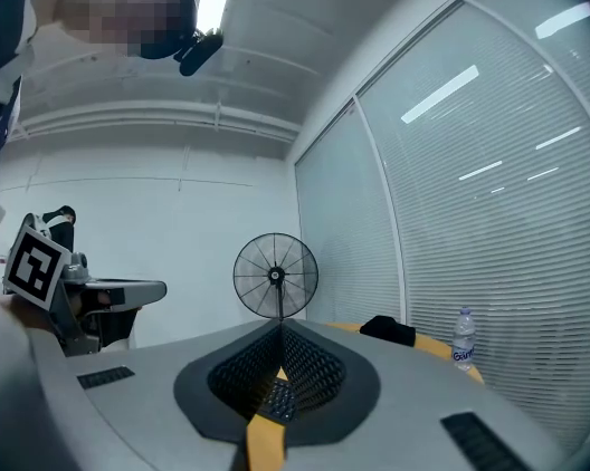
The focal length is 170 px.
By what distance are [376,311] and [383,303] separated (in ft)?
0.251

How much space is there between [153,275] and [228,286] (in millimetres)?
583

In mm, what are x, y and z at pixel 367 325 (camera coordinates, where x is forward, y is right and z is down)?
(595, 285, 354)

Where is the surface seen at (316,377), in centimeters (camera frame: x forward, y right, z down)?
(6.6, 1.1, 6.8)

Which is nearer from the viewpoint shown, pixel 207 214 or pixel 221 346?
pixel 221 346

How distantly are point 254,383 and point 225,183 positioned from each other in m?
1.551

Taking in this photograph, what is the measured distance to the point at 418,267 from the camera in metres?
0.661

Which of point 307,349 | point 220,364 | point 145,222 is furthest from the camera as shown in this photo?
point 145,222

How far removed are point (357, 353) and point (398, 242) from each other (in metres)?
0.837

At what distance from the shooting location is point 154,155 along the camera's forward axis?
1.140 metres

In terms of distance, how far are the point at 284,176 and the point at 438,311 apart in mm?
1626

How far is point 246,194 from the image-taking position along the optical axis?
146.5cm

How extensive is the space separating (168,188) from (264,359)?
61.65 inches

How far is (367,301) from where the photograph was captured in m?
0.910

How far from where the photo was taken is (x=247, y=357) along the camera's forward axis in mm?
70

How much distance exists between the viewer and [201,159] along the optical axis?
133.6 centimetres

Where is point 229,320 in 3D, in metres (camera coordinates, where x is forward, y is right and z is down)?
(1.196, -0.511, 0.676)

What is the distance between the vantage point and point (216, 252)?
1.260 m

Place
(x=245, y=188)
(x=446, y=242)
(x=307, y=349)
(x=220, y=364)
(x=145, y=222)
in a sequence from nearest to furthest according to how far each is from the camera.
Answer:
(x=220, y=364), (x=307, y=349), (x=446, y=242), (x=145, y=222), (x=245, y=188)

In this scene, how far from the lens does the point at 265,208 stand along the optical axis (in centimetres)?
151.9

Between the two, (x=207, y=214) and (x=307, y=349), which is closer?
(x=307, y=349)

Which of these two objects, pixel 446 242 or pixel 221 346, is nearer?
pixel 221 346

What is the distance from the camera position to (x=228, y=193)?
54.90 inches
